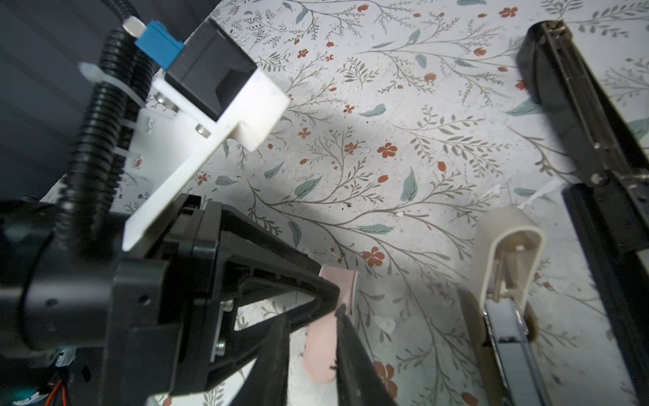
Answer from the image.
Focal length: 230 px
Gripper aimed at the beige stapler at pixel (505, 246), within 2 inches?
nope

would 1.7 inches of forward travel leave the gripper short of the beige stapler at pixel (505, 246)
nope

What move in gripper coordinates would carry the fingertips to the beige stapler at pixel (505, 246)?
3.6 inches to the right / 0.8 inches up / 0.9 inches forward

